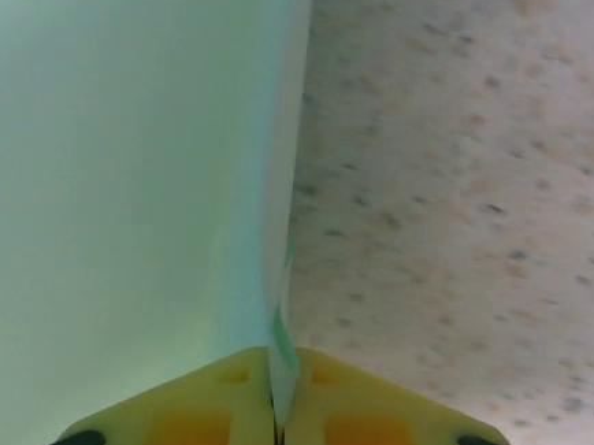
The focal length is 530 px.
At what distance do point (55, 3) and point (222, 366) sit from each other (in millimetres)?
120

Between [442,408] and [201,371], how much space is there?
3.4 centimetres

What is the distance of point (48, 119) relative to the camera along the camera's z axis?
14.8 centimetres

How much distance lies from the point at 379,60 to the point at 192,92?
0.05 metres

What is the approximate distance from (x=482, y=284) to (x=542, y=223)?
0.059 feet

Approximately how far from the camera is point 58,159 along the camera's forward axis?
14.8cm

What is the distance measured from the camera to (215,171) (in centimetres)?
13.3

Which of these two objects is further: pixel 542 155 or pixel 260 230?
pixel 260 230

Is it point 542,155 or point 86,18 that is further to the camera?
point 86,18

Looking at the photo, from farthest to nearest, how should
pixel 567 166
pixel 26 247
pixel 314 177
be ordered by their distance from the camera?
pixel 26 247, pixel 314 177, pixel 567 166

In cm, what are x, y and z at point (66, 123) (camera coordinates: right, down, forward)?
(-6.5, -2.8, 14.6)

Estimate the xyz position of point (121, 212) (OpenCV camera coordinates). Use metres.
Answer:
(-0.047, -0.003, 0.142)

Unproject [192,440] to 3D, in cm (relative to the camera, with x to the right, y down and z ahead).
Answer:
(-1.4, 2.9, 7.2)

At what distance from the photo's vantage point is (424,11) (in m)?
0.12

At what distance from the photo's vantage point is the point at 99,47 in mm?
140

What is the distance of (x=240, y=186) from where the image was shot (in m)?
0.13

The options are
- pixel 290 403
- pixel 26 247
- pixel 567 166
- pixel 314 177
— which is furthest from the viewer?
pixel 26 247

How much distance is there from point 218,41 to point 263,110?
21 mm

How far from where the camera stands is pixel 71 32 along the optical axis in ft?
0.47

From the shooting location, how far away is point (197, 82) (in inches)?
5.21

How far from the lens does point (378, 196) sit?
125mm

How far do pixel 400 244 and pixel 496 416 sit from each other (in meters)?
0.04

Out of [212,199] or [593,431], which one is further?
[212,199]
